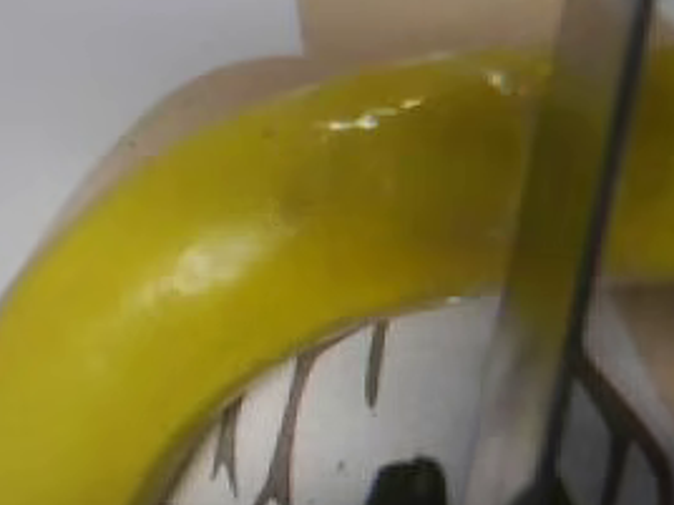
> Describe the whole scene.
A glossy, curved yellow object that looks like a banana arches across the view. A flat, blade-like strip with a dark edge crosses in front of it on the right. Below the curve is a whitish surface with dark, branch-like marks, and there are beige and pale grey areas behind.
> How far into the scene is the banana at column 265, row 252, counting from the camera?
Around 158 mm.
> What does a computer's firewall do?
It monitors network traffic and blocks connections that aren't allowed.
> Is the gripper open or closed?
Can't tell from this view.
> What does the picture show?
It shows a close-up of a shiny, curved yellow object resembling a banana, with a blade-like strip in front of it.
